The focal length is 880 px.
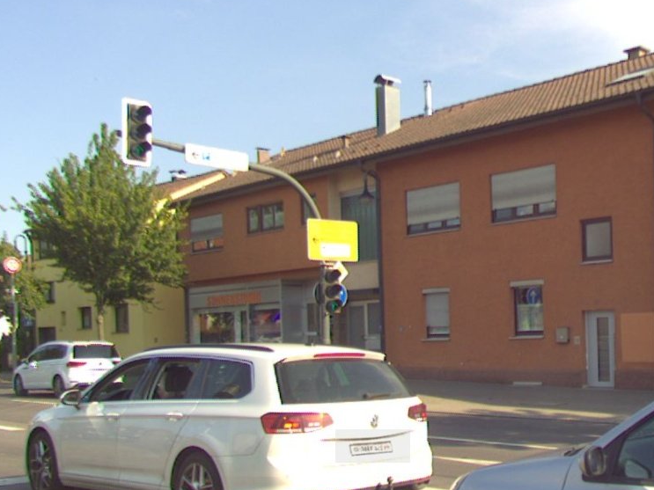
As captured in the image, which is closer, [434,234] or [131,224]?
[434,234]

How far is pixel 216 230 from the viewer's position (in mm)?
35217

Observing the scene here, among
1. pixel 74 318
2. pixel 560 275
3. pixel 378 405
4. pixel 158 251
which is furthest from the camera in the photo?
pixel 74 318

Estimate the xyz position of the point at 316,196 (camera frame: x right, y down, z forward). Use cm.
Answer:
(-28, -154, 3008)

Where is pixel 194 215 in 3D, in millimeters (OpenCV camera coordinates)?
(-5089, -1047, 36374)

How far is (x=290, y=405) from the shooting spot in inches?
245

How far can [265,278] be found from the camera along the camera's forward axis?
108 feet

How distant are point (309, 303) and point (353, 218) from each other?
14.6 feet

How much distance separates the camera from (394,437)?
21.7 ft

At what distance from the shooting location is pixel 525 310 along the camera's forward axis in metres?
23.5

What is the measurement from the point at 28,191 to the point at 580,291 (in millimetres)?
20249

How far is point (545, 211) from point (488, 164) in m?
2.30

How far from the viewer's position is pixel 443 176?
84.8ft

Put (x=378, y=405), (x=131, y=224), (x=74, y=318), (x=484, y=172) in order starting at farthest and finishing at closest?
(x=74, y=318)
(x=131, y=224)
(x=484, y=172)
(x=378, y=405)

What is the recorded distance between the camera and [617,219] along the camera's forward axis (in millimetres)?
21013

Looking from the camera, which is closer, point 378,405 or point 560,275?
point 378,405

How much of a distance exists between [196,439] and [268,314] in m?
28.8

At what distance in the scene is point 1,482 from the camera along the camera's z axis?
10319 mm

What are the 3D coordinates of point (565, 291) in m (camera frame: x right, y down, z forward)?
(6.16, 1.13, 22.14)

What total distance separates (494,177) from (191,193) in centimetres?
2046

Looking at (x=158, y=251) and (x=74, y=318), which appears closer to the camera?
(x=158, y=251)

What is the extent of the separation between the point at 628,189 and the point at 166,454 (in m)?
16.6

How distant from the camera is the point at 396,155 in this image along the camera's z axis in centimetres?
2650
